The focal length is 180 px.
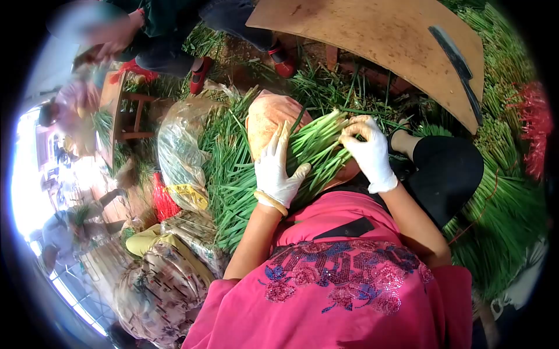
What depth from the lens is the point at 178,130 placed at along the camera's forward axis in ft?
2.237

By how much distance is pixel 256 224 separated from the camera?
329mm

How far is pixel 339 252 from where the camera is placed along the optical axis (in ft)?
0.673

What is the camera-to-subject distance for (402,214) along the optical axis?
0.877 ft

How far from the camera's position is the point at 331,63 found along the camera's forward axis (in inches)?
23.36

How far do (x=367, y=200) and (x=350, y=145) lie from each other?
12.5cm

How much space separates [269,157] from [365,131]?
0.180 meters

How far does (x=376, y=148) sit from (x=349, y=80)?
0.530 meters

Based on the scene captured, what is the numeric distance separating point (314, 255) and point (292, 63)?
0.780 meters

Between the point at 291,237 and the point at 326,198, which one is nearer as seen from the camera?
the point at 291,237

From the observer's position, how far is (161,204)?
3.497ft

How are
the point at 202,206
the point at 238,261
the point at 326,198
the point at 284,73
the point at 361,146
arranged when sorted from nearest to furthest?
the point at 361,146 → the point at 238,261 → the point at 326,198 → the point at 284,73 → the point at 202,206

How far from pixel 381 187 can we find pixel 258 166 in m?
0.238

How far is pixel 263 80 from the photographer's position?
77.0cm

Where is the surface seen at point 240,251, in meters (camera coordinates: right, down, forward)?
(-0.089, 0.150, 0.321)

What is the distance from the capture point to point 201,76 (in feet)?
2.630

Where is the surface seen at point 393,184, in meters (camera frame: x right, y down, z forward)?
(0.183, 0.015, 0.265)

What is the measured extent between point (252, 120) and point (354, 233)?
1.051ft

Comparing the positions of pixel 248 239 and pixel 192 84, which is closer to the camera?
pixel 248 239

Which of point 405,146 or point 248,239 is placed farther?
point 405,146

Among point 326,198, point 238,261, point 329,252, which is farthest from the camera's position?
point 326,198

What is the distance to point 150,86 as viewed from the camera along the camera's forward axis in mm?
921

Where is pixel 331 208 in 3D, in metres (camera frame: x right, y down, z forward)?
(0.087, 0.063, 0.328)
